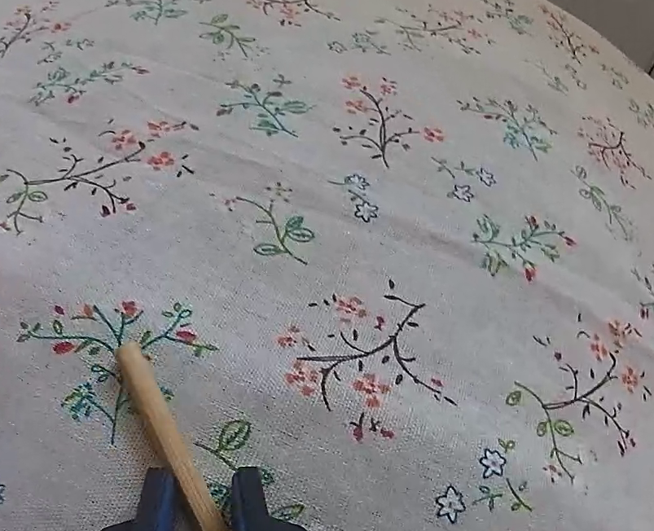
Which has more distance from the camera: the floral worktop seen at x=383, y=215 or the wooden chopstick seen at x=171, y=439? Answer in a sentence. Of the wooden chopstick seen at x=171, y=439 and the floral worktop seen at x=383, y=215, the more distant from the viewpoint is the floral worktop.
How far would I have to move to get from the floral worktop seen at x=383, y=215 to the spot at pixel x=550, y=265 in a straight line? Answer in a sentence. The straight-line distance between the floral worktop seen at x=383, y=215 and the spot at pixel x=550, y=265 is 7.3 cm.
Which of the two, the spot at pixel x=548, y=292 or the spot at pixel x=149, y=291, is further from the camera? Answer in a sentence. Of the spot at pixel x=548, y=292 and the spot at pixel x=149, y=291, the one farther from the camera is the spot at pixel x=548, y=292.
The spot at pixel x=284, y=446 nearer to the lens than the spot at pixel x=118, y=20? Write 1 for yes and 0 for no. 1
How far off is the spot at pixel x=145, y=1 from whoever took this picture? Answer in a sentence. Along the camera's viewing axis, the spot at pixel x=145, y=1 is 25.1 cm out.
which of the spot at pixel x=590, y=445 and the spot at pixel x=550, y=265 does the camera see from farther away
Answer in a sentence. Of the spot at pixel x=590, y=445 and the spot at pixel x=550, y=265, the more distant from the viewpoint is the spot at pixel x=550, y=265.
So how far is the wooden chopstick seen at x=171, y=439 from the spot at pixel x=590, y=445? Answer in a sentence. Between the wooden chopstick seen at x=171, y=439 and the spot at pixel x=590, y=445, the distance is 13.8 cm.
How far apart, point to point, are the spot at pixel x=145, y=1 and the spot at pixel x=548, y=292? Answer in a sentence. The real-world distance between the spot at pixel x=145, y=1 and the spot at pixel x=548, y=292 is approximately 25.5 cm.
